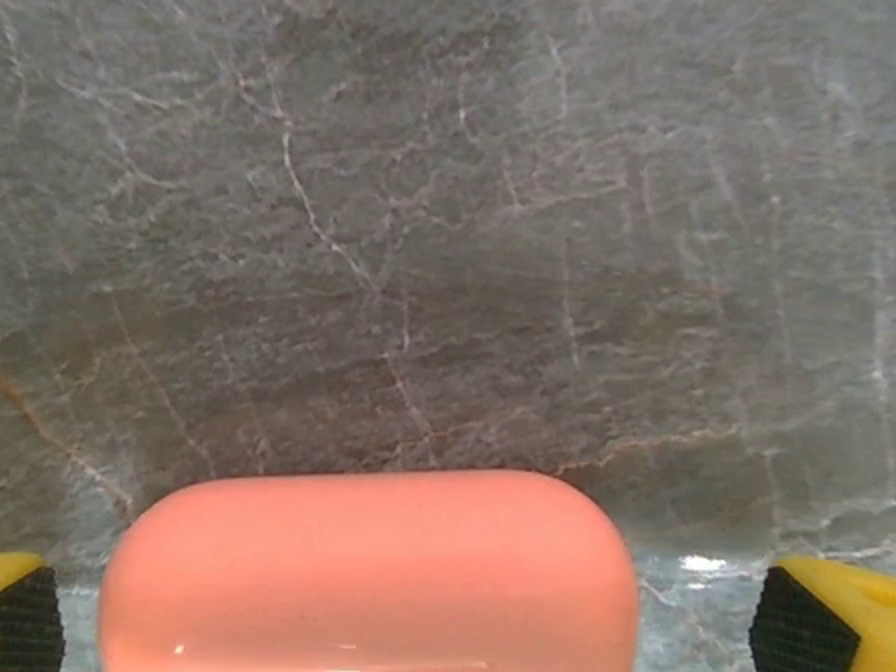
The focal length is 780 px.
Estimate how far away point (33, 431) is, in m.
0.094
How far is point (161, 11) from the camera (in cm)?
8.2
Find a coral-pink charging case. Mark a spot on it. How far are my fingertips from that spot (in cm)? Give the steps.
Where the fingertips would meet: pixel (407, 591), depth: about 9.3 cm
Coral-pink charging case: pixel (359, 629), depth: about 7.9 cm
Ahead = object depth - fingertip depth = 7.9 - 9.3 = -1.4 cm
Right of the fingertips: about -0.5 cm
Down from the fingertips: about -0.1 cm
Total distance = sqrt(ahead^2 + right^2 + down^2) = sqrt((-1.4)^2 + (-0.5)^2 + (-0.1)^2) = 1.5 cm
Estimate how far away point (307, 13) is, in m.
0.082
